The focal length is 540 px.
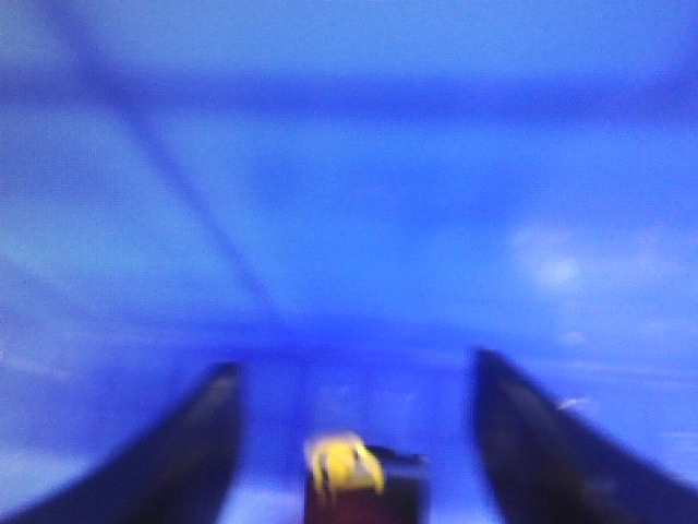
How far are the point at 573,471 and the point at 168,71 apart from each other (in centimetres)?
7.6

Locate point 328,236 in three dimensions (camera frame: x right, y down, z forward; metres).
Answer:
(-0.004, -0.003, 0.112)

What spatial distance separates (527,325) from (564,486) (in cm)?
8.1

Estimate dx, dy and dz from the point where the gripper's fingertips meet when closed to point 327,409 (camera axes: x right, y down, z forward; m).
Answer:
(-0.009, 0.021, 0.060)

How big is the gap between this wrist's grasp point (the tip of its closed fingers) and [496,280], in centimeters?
4.0

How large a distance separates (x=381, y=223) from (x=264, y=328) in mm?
84

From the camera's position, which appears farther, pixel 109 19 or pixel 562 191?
pixel 562 191

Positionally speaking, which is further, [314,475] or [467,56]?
[314,475]

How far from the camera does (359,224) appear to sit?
0.106 m

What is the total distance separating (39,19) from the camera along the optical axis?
0.226 feet

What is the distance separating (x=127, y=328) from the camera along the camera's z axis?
191mm

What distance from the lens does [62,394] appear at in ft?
0.609

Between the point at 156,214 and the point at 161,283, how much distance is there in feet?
0.139

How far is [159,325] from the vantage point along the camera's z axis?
0.614ft

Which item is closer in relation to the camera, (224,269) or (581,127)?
(581,127)

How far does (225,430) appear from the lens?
0.095 m

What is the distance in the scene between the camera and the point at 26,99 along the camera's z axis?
0.276 feet

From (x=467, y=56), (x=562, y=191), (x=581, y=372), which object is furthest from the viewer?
(x=581, y=372)

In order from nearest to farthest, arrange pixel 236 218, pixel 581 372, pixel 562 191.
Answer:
pixel 562 191, pixel 236 218, pixel 581 372

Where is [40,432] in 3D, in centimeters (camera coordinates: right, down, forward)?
(-10.2, 6.1, 18.0)

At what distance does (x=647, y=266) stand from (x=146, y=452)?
0.097m

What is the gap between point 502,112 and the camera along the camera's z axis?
0.241ft

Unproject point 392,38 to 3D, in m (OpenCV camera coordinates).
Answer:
(0.006, -0.025, 0.065)

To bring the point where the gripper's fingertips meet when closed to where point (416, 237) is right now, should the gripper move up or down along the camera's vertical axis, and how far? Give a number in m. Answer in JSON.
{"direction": "up", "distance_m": 0.034}

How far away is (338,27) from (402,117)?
1.7 cm

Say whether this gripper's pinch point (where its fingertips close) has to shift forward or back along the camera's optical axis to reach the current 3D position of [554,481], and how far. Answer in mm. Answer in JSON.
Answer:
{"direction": "back", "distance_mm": 46}

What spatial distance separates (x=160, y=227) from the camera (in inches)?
4.66
